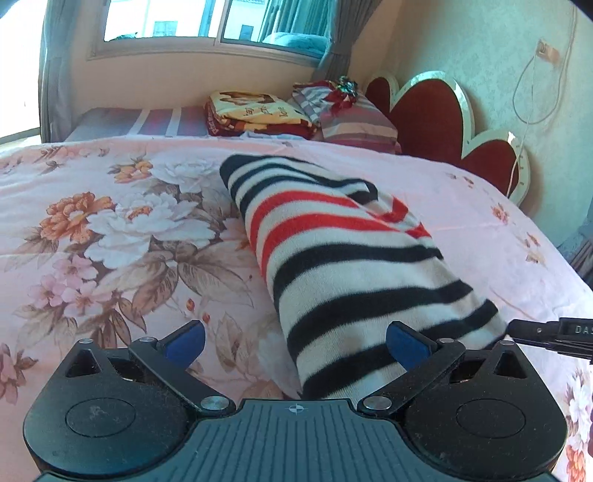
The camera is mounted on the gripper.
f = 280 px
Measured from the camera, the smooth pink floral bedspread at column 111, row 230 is 9 inches away.
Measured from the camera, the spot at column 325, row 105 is 50 inches away.
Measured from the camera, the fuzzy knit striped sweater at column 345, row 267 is 7 inches away.
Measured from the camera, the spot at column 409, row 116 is 56 inches away.
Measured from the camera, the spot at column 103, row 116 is 45 inches away.
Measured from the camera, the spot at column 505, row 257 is 16 inches away.
